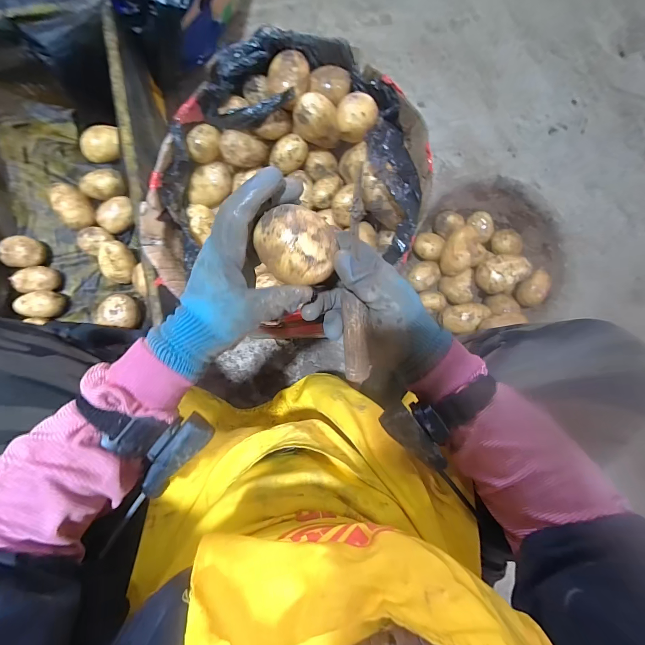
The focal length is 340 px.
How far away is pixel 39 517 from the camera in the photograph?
0.235 m

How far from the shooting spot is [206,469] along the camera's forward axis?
0.380 metres

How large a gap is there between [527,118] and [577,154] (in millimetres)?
171

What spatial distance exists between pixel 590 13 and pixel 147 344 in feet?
4.940

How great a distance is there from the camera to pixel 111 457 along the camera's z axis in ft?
0.852

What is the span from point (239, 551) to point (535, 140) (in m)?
1.070

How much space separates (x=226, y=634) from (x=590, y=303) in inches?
44.23

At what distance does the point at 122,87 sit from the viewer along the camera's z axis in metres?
0.557

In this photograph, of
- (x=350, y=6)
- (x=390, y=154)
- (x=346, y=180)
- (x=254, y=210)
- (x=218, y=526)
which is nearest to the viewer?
(x=254, y=210)

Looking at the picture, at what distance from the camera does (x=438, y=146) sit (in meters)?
0.854

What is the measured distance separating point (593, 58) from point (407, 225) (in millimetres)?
869

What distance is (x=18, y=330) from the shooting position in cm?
35.9

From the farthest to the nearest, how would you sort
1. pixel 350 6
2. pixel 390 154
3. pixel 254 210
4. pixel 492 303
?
pixel 350 6 → pixel 492 303 → pixel 390 154 → pixel 254 210

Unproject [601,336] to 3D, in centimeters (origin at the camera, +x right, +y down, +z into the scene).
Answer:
(28.0, 1.4, 33.7)

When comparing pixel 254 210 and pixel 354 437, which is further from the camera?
pixel 354 437

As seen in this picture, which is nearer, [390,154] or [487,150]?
[390,154]

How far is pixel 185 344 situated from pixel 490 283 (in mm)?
644

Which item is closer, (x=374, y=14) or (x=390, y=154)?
(x=390, y=154)

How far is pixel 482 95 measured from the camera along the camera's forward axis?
32.67 inches

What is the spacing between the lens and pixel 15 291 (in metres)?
0.706

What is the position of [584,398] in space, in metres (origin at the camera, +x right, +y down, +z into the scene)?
(0.262, 0.076, 0.335)

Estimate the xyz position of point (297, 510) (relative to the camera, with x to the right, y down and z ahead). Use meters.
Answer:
(-0.024, 0.184, 0.329)

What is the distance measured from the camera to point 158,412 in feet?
0.916
